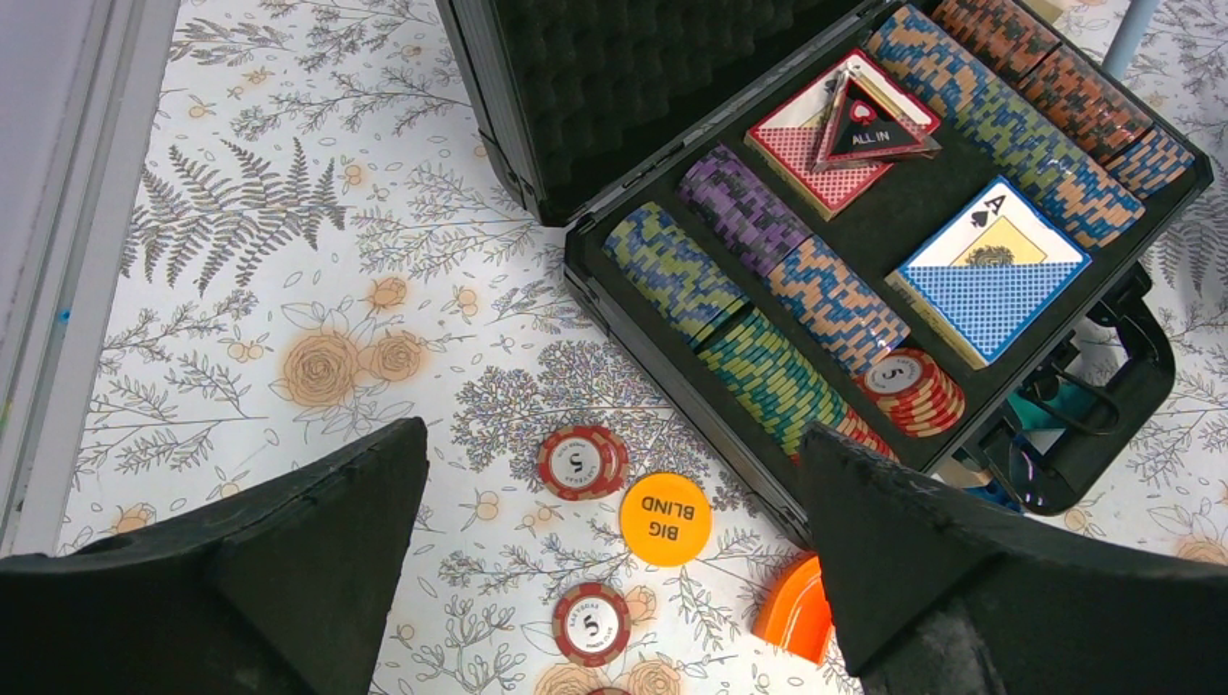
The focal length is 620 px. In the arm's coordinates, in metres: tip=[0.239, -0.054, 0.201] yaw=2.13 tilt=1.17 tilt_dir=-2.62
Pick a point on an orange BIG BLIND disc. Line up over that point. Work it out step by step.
Orange BIG BLIND disc: pixel (665, 519)
Spot straight below the gripper: (586, 495)
Offset right in the picture ≈ 0.042 m
Offset up in the picture ≈ -0.012 m
Picture right, in the arm's axes = (cos(yaw), sin(yaw)) = (cos(2.13), sin(2.13)) = (-0.531, 0.848)
Picture up, in the arm's axes = (-sin(yaw), cos(yaw)) = (-0.848, -0.531)
Move = offset right × picture right + offset up × picture up = 0.042 × (-0.531, 0.848) + (-0.012) × (-0.848, -0.531) = (-0.012, 0.042) m
Goal = tip + move = (0.239, -0.054) + (-0.012, 0.042) = (0.227, -0.012) m
Distance to move = √((-0.012)² + 0.042²) = 0.044 m
Already lined up (within 0.02 m)? 0.044 ≥ 0.02, so no
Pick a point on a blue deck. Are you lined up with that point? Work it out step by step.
Blue deck: pixel (991, 275)
Spot straight below the gripper: (586, 495)
Offset right in the picture ≈ 0.205 m
Offset up in the picture ≈ 0.107 m
Picture right, in the arm's axes = (cos(yaw), sin(yaw)) = (cos(2.13), sin(2.13)) = (-0.531, 0.848)
Picture up, in the arm's axes = (-sin(yaw), cos(yaw)) = (-0.848, -0.531)
Move = offset right × picture right + offset up × picture up = 0.205 × (-0.531, 0.848) + 0.107 × (-0.848, -0.531) = (-0.200, 0.117) m
Goal = tip + move = (0.239, -0.054) + (-0.200, 0.117) = (0.039, 0.063) m
Distance to move = √((-0.200)² + 0.117²) = 0.232 m
Lined up (within 0.02 m)? 0.232 ≥ 0.02, so no
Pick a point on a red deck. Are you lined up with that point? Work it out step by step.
Red deck: pixel (811, 145)
Spot straight below the gripper: (586, 495)
Offset right in the picture ≈ 0.117 m
Offset up in the picture ≈ 0.181 m
Picture right, in the arm's axes = (cos(yaw), sin(yaw)) = (cos(2.13), sin(2.13)) = (-0.531, 0.848)
Picture up, in the arm's axes = (-sin(yaw), cos(yaw)) = (-0.848, -0.531)
Move = offset right × picture right + offset up × picture up = 0.117 × (-0.531, 0.848) + 0.181 × (-0.848, -0.531) = (-0.216, 0.003) m
Goal = tip + move = (0.239, -0.054) + (-0.216, 0.003) = (0.023, -0.051) m
Distance to move = √((-0.216)² + 0.003²) = 0.216 m
Lined up (within 0.02 m)? 0.216 ≥ 0.02, so no
